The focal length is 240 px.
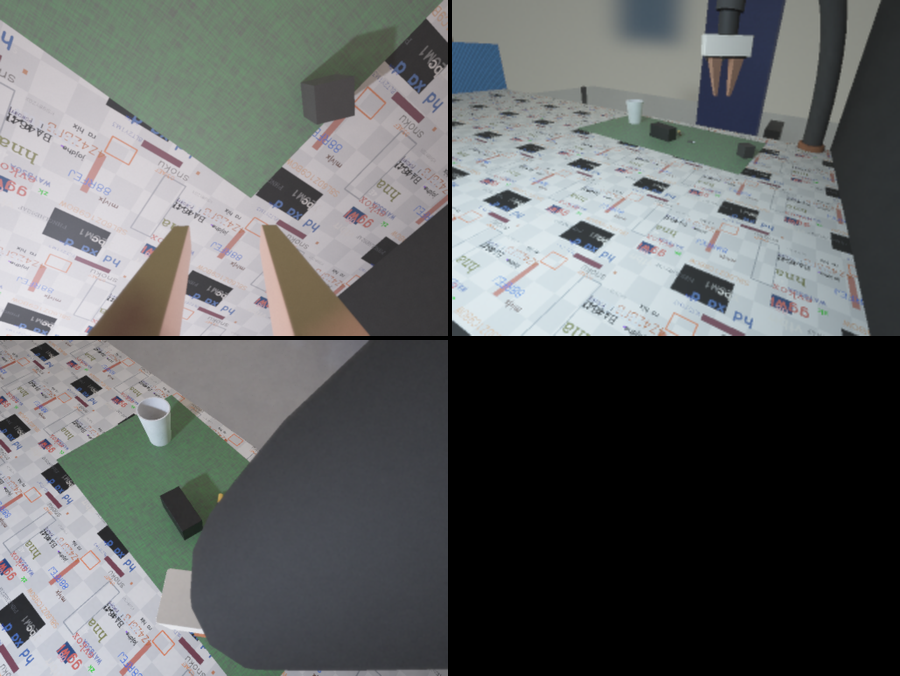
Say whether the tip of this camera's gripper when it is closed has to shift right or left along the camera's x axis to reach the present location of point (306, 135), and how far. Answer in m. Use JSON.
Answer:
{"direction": "right", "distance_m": 0.100}

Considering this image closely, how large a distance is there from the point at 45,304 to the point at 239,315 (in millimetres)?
318

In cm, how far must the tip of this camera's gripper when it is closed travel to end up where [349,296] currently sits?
39.4

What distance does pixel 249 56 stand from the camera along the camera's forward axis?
25.3cm

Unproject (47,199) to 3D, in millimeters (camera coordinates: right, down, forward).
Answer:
(-227, 41, 310)

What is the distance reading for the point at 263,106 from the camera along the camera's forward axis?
0.275 meters

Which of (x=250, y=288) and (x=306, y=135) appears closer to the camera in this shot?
(x=306, y=135)

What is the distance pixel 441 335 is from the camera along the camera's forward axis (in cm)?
27.9

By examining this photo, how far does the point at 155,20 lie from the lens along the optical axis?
23.6cm

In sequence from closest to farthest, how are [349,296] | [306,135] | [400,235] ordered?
[306,135] < [400,235] < [349,296]

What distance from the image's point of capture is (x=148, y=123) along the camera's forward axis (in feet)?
0.905

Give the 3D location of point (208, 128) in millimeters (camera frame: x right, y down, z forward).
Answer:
(-18, -46, 282)

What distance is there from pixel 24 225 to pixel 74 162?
0.125 m

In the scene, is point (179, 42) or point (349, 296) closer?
point (179, 42)

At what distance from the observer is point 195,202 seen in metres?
0.322

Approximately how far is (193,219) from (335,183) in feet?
0.647

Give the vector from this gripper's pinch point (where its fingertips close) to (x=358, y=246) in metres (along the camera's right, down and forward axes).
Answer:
(0.205, 0.088, 0.260)

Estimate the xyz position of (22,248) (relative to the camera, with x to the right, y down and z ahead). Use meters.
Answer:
(-0.284, 0.114, 0.339)

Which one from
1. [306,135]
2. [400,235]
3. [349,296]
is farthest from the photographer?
[349,296]

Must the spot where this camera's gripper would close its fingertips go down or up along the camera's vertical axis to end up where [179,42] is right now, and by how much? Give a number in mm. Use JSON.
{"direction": "up", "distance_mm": 158}

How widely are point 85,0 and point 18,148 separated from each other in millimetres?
182

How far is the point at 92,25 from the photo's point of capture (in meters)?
0.235

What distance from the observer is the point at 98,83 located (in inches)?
10.08

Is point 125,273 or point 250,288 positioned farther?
point 250,288

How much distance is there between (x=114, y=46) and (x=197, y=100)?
0.321ft

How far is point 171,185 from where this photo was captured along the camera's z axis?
1.018ft

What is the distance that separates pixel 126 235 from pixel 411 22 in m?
0.420
